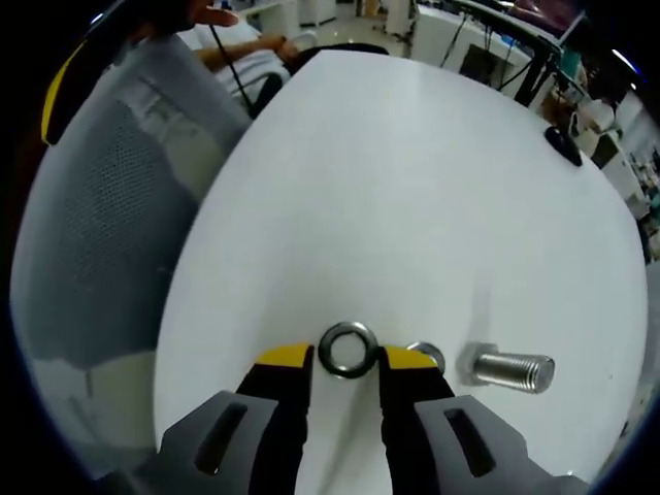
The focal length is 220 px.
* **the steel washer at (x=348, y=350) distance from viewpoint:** 12.1 centimetres
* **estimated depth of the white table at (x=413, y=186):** 15.8 centimetres
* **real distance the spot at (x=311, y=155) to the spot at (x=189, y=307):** 15.5 centimetres
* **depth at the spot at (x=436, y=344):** 12.0 centimetres
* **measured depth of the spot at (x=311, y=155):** 16.9 centimetres
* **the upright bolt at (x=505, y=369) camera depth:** 7.4 centimetres
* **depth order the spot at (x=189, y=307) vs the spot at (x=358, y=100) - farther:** the spot at (x=358, y=100)
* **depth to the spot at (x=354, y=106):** 19.3 centimetres
